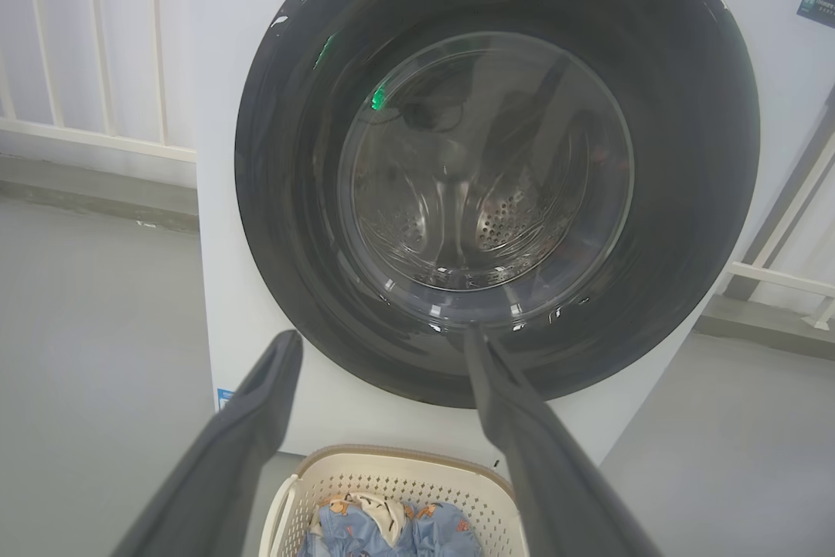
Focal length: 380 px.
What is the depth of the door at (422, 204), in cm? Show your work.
True size ≈ 47.8 cm
Edge pixels: (239, 204), (748, 204)
Apparent size = 748 - 239 = 509 px
Distance = focal length × true size / apparent size = 380 × 47.8 / 509 = 35.7 cm
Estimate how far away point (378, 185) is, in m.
0.423
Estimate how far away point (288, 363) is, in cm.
9.1
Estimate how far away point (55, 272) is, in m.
0.969
